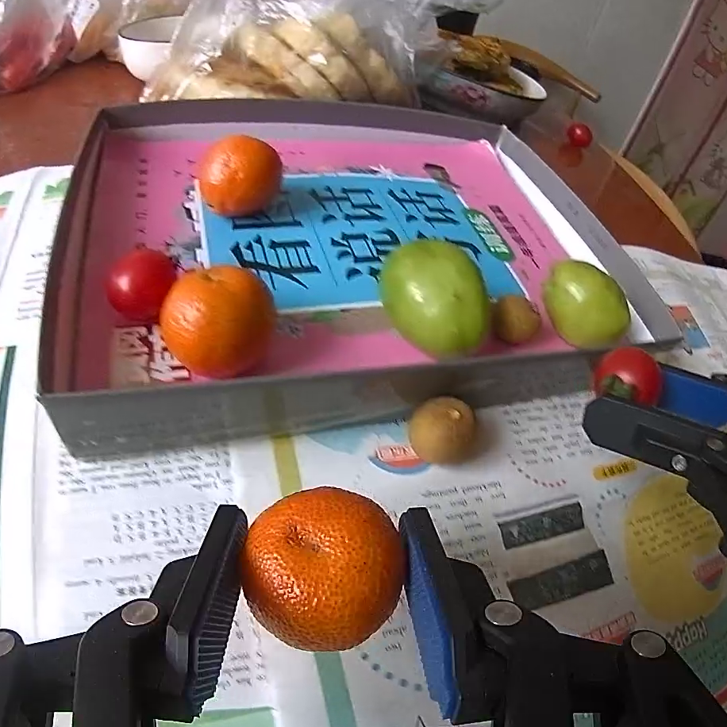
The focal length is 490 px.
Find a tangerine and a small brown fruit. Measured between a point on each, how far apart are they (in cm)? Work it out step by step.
Tangerine: pixel (216, 321), depth ≈ 15.9 cm
Small brown fruit: pixel (440, 425), depth ≈ 17.3 cm
Difference across the image ≈ 8.6 cm
Depth difference = 17.3 − 15.9 = 1.4 cm
Distance = √(difference across the image² + depth difference²) = √(8.6² + 1.4²) = 8.7 cm
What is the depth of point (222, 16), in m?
0.257
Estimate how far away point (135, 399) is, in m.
0.141
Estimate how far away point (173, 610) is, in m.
0.080
